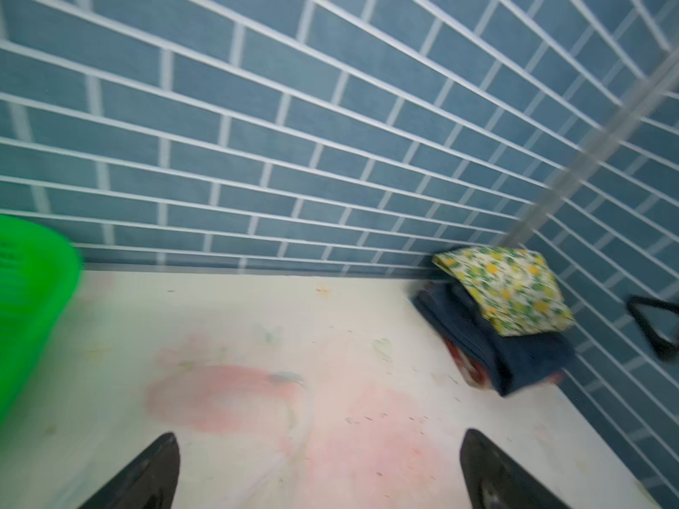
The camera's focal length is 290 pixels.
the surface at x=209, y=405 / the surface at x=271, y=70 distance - 0.351m
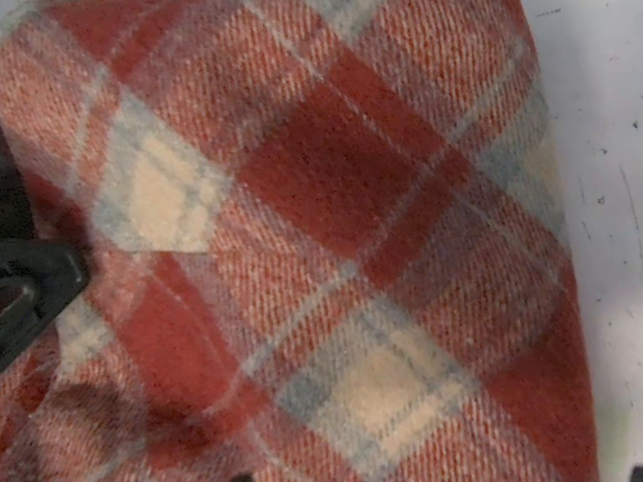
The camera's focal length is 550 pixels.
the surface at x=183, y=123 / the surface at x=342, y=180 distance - 0.045m
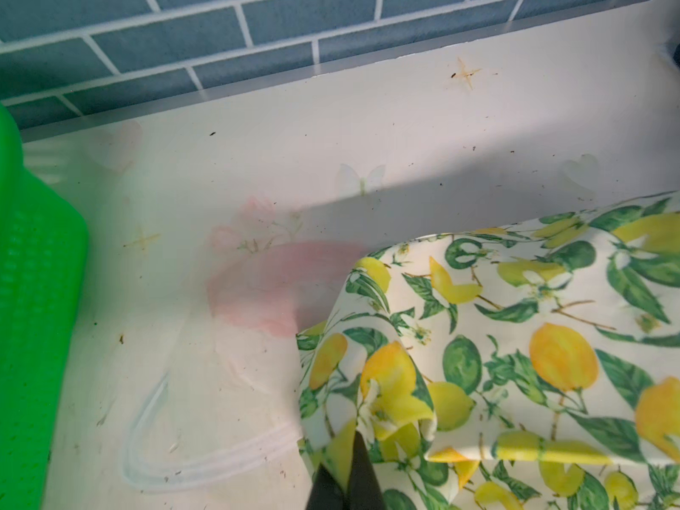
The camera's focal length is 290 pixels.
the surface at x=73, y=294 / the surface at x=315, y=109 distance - 0.249m
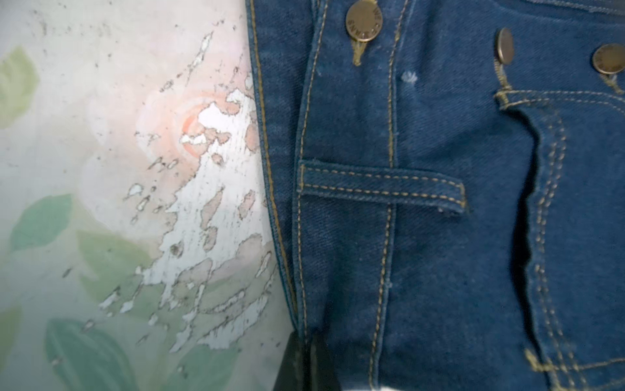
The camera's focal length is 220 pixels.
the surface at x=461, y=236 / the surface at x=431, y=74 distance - 0.071m
